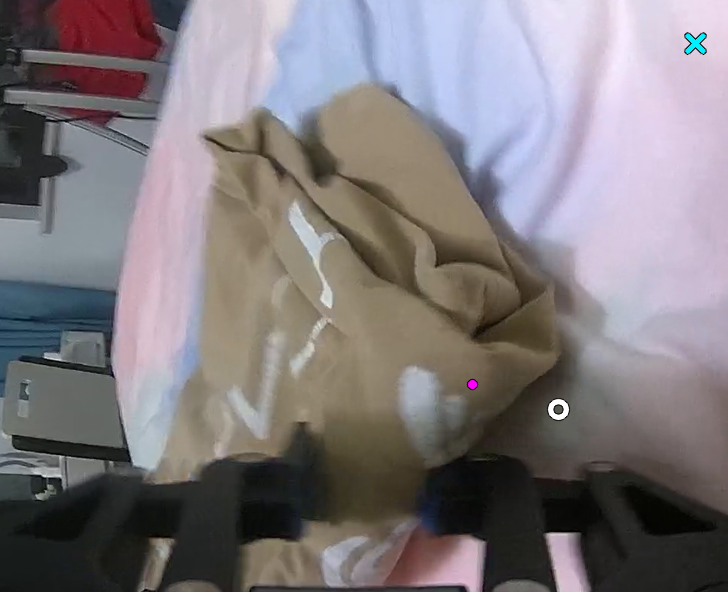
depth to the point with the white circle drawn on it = 128 mm
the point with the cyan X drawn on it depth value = 102 mm
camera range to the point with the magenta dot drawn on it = 103 mm
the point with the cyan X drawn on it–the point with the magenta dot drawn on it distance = 93 mm
